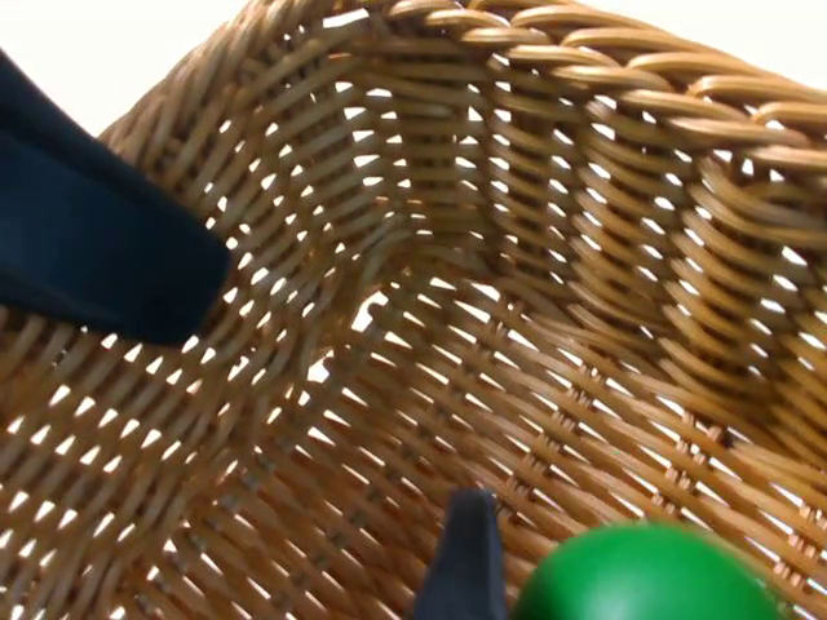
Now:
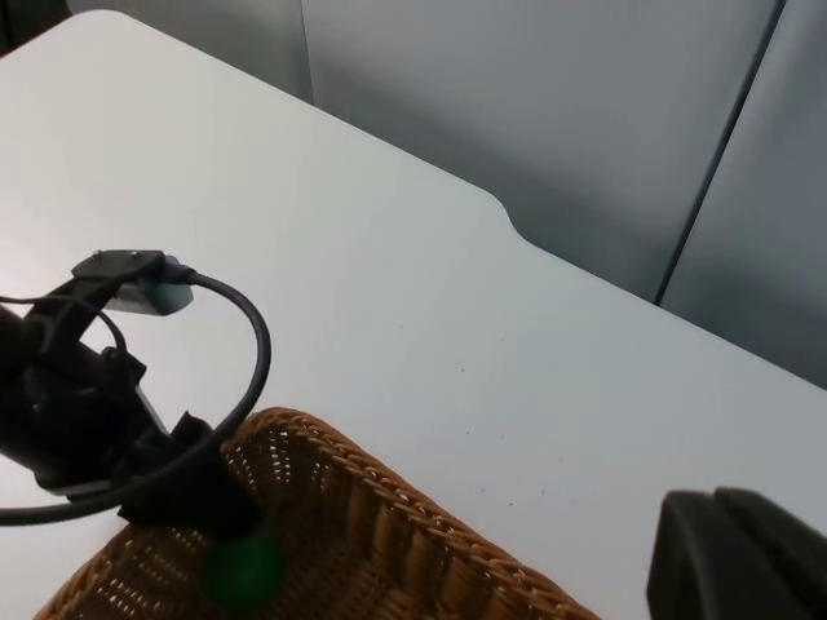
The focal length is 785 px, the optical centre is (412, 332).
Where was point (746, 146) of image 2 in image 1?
out of view
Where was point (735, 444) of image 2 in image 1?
out of view
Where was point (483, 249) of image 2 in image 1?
out of view
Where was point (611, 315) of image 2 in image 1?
out of view
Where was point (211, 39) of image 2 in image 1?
out of view
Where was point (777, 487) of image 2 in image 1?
out of view
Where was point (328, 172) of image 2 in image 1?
out of view
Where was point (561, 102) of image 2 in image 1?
out of view
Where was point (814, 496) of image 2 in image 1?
out of view
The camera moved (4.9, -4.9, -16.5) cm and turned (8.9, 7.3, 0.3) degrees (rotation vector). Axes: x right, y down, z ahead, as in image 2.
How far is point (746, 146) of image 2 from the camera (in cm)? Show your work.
Same point in image 1: out of view, so can't triangulate
Depth by eye ≈ 52.7 cm
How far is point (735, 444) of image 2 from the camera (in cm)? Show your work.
Same point in image 1: out of view, so can't triangulate
Depth by eye ≈ 52.0 cm
